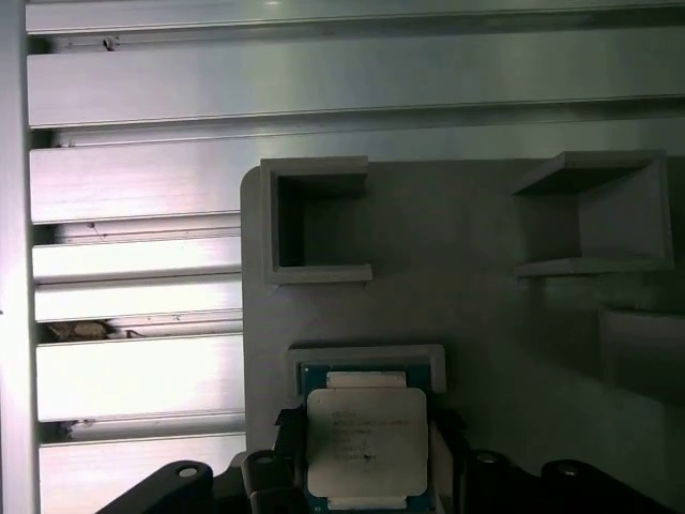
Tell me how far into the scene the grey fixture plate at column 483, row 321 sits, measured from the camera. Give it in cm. 16.6 cm or so.
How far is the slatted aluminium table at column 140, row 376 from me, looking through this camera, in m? 0.169 m or so.
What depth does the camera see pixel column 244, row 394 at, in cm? About 16.8 cm from the camera.
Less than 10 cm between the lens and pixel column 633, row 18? nope
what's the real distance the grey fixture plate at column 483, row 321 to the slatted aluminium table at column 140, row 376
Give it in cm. ~13.8 cm
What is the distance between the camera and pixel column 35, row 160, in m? About 0.171 m.
